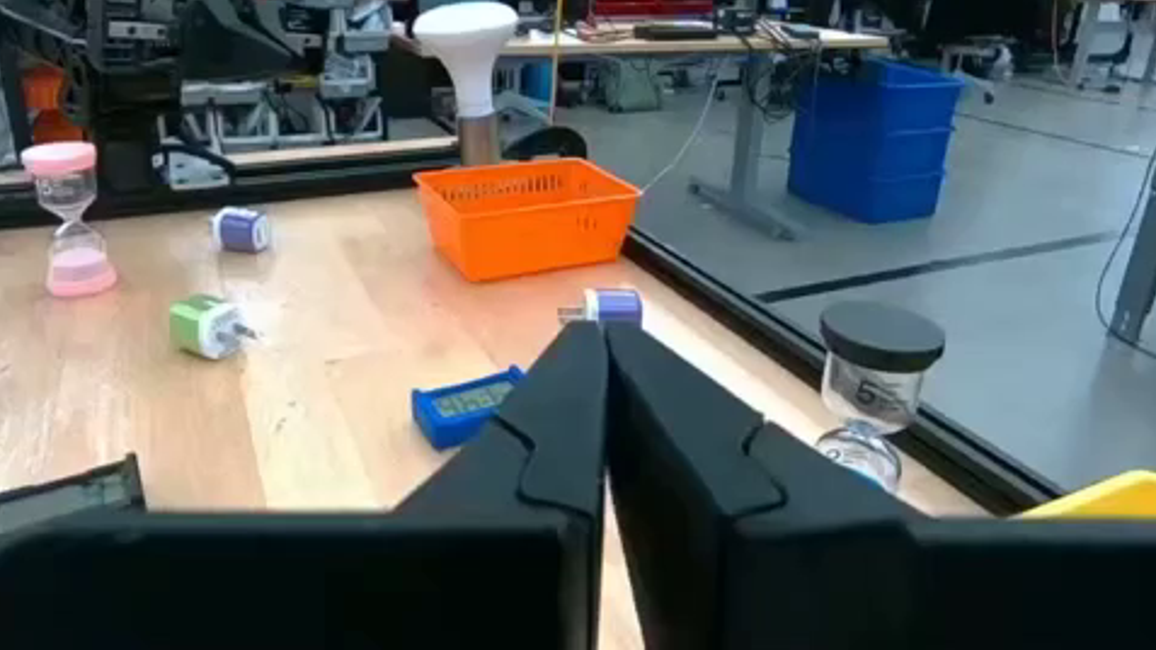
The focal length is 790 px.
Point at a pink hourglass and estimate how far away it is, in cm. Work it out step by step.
Location: (59, 163)
Edge pixels: (57, 144), (81, 295)
Apparent span = sqrt((81 - 57)^2 + (295 - 144)^2) = 153 px
Physical span ≈ 10.2 cm
Depth = focal length * physical span / apparent span = 790 * 10.2 / 153 = 52.7 cm
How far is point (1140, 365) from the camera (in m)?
2.147
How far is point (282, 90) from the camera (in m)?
2.321
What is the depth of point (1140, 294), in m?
2.291
